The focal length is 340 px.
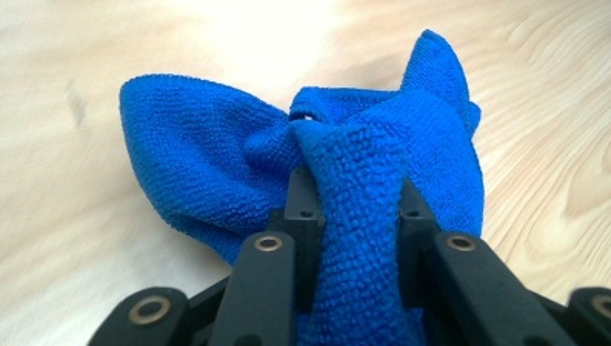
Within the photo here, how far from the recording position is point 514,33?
284 millimetres

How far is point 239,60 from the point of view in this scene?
213mm

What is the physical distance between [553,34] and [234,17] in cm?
27.8

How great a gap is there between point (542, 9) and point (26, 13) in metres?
0.417

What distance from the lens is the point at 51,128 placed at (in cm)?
16.8

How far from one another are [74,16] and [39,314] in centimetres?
18.0

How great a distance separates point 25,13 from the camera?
0.674ft

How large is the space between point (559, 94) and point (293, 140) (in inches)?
9.61

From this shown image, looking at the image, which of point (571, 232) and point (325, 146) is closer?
point (325, 146)

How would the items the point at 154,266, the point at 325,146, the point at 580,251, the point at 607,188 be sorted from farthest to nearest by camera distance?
1. the point at 607,188
2. the point at 580,251
3. the point at 154,266
4. the point at 325,146

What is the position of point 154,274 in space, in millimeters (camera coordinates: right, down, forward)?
(-63, 42, 140)

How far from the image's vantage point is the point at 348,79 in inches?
8.64

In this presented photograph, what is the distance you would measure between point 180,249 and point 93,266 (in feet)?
0.113

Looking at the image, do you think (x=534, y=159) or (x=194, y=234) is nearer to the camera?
(x=194, y=234)

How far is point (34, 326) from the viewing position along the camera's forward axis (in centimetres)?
12.4

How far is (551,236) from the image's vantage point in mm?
181

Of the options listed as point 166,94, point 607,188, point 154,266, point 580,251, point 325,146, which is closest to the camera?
point 325,146

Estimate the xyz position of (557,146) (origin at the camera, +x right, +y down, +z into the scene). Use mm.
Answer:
(169, -17, 218)

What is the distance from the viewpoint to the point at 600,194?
20.2cm

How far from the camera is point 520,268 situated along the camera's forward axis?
0.550ft

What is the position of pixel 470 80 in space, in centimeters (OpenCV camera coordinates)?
(12.0, -6.7, 23.9)

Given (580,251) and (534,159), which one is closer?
(580,251)

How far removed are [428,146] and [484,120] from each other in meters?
0.137
